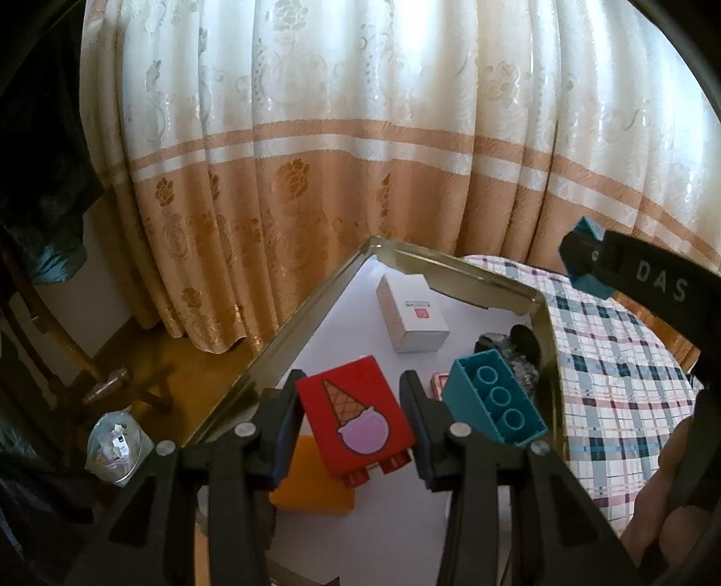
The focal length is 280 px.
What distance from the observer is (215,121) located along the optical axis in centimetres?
40.6

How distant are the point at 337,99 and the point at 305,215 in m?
0.245

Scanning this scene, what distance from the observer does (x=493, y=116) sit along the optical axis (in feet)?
0.985

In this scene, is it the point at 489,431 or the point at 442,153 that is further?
the point at 442,153

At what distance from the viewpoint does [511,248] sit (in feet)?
1.341

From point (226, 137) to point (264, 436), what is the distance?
57.4 cm

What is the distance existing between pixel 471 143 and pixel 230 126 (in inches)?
17.57

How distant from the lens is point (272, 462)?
67mm

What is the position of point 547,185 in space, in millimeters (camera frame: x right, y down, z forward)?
(310, -195, 325)

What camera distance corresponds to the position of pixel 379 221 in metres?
0.435

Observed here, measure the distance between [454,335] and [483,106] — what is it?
0.352 metres

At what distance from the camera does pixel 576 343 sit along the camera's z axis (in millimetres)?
246

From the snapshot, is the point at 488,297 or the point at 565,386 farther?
the point at 488,297

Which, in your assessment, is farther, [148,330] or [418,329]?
[148,330]

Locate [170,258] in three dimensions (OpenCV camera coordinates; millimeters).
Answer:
(-536, -147, 675)

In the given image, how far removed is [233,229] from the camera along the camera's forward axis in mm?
565

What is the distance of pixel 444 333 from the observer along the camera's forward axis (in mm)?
214

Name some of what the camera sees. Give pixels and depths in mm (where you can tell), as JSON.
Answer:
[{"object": "teal hollow building block", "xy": [494, 399], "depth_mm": 133}, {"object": "plaid cloth", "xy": [609, 361]}, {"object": "ice-cream cone", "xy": [356, 419], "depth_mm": 85}]
